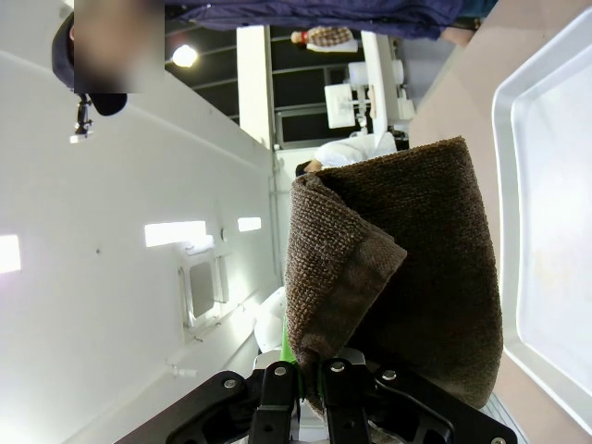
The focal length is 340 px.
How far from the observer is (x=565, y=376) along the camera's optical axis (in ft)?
0.82

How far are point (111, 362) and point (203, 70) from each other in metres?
5.16

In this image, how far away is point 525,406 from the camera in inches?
13.23

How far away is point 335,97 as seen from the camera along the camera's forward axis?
16.561ft

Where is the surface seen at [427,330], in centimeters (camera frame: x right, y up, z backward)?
(5.0, -3.9, -11.8)

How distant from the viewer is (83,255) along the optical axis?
180.8cm

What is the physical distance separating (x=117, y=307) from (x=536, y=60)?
96.16 inches

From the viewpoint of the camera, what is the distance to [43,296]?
1.45 meters

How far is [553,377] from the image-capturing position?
0.865ft

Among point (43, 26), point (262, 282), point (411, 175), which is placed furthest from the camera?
point (262, 282)

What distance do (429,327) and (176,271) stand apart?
299.8 cm

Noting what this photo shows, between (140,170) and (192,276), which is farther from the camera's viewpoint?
(192,276)

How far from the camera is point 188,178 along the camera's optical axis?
3.24 m

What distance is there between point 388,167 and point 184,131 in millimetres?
3439

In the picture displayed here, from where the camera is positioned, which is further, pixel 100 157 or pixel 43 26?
pixel 100 157

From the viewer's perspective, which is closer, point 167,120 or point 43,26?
point 43,26

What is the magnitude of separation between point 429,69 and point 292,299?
11.347ft

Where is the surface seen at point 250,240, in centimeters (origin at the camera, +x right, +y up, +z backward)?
(-63.8, -16.5, -473.7)

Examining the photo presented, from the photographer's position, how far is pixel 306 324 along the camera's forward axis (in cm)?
10.9

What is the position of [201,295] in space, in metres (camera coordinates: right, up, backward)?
(-0.938, -0.659, -3.235)

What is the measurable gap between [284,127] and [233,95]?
1.05m

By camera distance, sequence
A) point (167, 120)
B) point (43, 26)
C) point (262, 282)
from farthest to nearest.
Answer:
1. point (262, 282)
2. point (167, 120)
3. point (43, 26)

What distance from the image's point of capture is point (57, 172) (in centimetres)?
162.9
